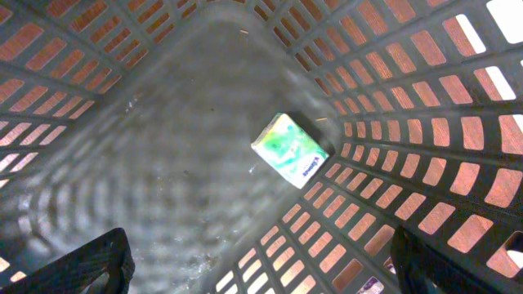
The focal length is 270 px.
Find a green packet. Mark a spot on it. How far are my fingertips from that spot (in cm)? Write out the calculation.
Where the fingertips would meet: pixel (260, 241), depth: about 9.5 cm
Green packet: pixel (283, 145), depth: about 28.9 cm
Ahead = object depth - fingertip depth = 28.9 - 9.5 = 19.4 cm
Right of the fingertips: about 2.4 cm
Down from the fingertips: about -3.6 cm
Straight-line distance = sqrt(ahead^2 + right^2 + down^2) = sqrt(19.4^2 + 2.4^2 + (-3.6)^2) = 19.9 cm
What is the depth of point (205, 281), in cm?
30.7
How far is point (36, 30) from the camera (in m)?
0.150
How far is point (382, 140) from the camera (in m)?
0.258
